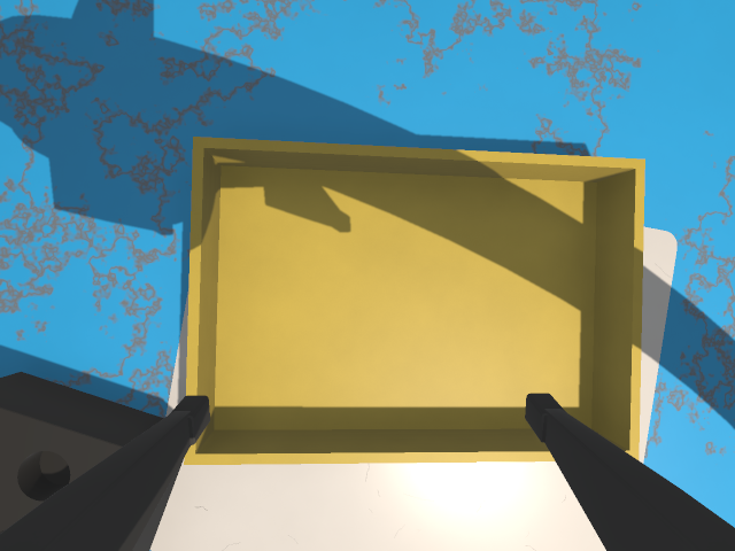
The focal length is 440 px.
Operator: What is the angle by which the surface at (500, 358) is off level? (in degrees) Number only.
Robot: 0
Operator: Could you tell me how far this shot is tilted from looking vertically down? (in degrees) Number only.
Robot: 5
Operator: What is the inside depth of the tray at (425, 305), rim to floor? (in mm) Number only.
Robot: 44
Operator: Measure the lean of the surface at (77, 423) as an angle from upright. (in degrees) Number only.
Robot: 0
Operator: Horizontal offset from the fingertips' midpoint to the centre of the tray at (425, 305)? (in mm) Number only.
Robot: 56
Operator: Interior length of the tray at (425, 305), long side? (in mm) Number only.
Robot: 285
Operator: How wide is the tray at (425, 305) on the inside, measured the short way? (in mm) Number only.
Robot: 191
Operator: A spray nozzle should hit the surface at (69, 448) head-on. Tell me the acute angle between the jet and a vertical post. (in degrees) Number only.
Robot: 0
